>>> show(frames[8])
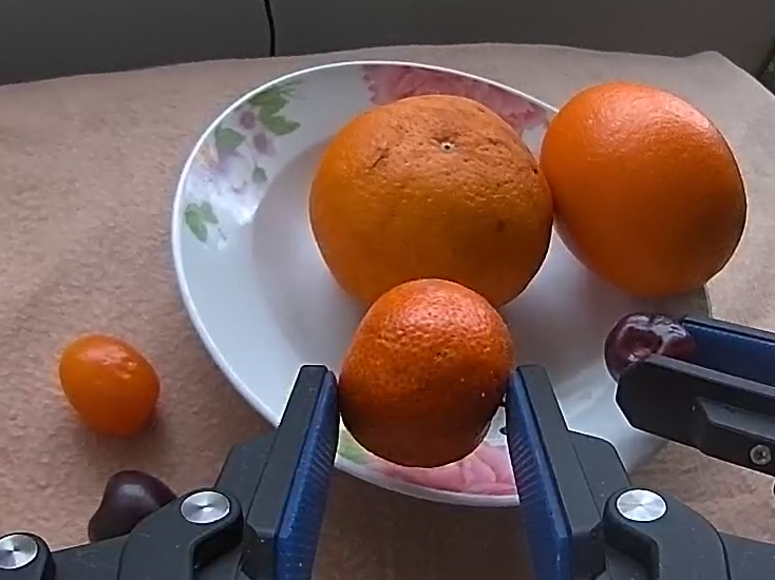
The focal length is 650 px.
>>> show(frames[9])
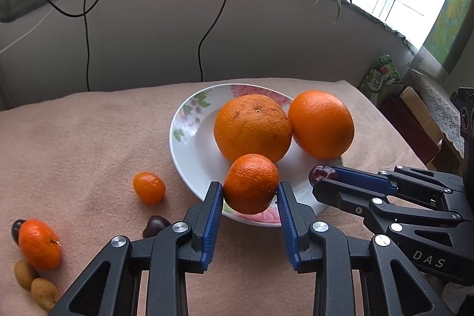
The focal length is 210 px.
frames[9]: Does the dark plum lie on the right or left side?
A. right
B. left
B
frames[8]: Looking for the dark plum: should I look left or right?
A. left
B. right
A
